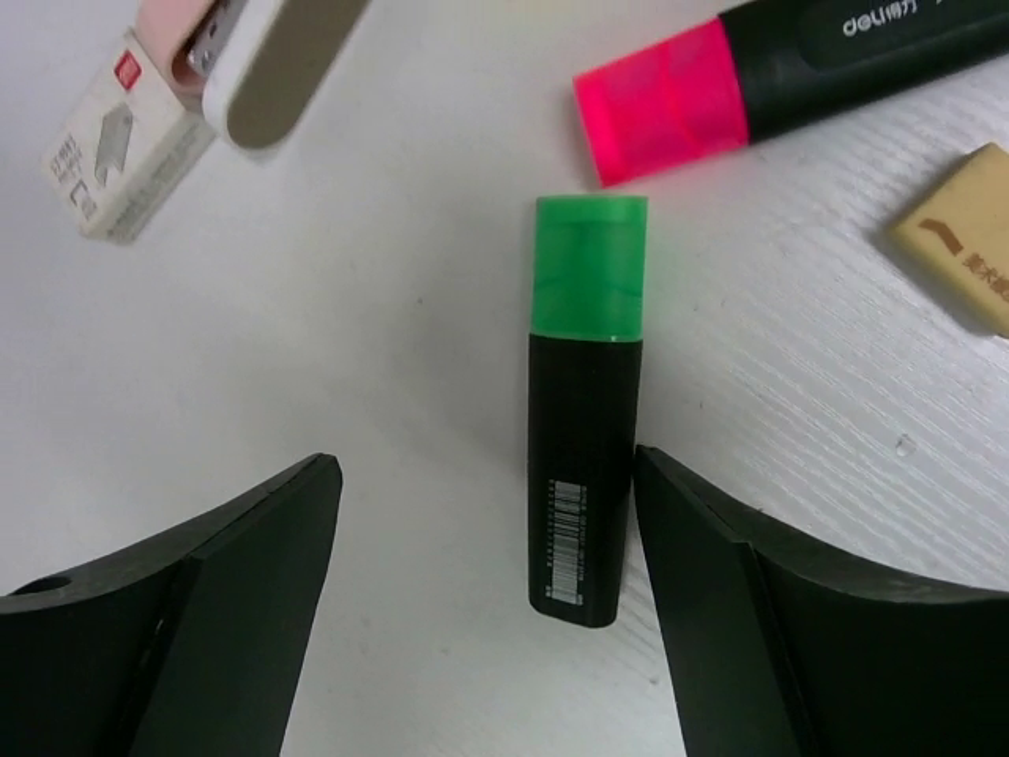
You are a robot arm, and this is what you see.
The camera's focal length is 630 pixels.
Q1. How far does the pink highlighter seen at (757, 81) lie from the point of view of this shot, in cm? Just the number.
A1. 12

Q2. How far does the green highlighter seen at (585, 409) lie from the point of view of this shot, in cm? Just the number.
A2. 14

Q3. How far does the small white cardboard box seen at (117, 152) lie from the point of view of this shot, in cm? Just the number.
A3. 18

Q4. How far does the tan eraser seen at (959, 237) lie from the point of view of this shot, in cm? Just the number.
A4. 12

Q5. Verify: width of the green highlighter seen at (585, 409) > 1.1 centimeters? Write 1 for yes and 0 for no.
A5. 1

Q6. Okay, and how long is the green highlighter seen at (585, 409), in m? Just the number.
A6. 0.10

